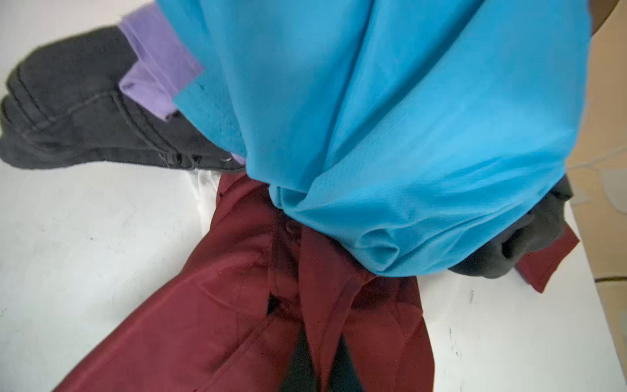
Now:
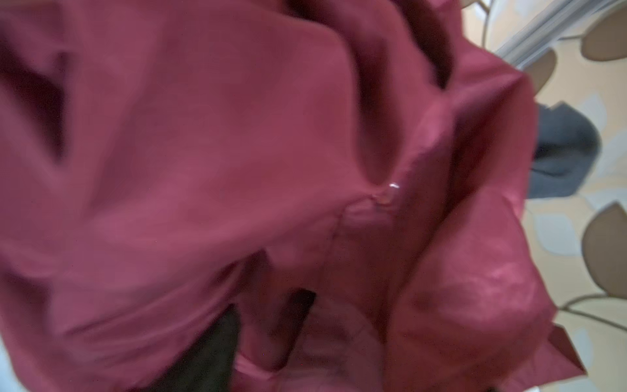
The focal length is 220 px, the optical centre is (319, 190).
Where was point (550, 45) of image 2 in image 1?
out of view
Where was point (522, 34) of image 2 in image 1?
out of view
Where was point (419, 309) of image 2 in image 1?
moved
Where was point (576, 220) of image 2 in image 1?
out of view
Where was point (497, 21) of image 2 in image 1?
out of view
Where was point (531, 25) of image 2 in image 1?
out of view
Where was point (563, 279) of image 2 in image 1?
out of view
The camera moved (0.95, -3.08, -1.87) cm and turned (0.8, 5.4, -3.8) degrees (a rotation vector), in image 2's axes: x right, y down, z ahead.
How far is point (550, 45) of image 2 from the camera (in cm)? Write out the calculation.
In image 1: out of view, so can't triangulate
Depth by eye: about 36.5 cm
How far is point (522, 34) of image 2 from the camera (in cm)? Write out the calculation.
In image 1: out of view, so can't triangulate
Depth by eye: about 37.4 cm
